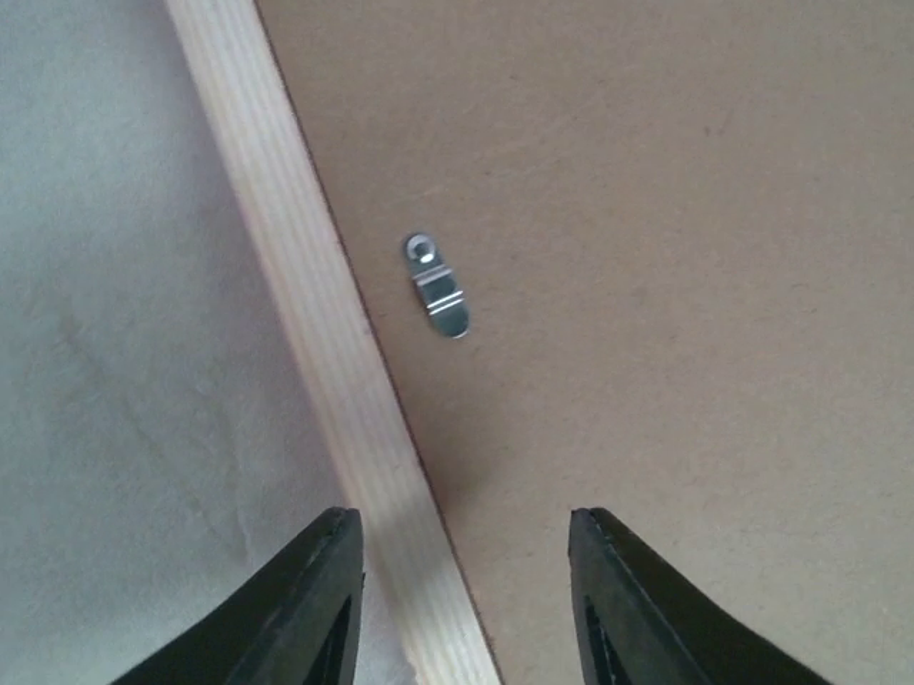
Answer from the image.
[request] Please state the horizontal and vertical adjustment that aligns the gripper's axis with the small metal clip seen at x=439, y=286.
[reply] 0.6 cm to the left, 2.9 cm up
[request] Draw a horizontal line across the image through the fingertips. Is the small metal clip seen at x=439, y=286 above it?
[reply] yes
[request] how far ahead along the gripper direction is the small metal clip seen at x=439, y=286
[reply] 4.9 cm
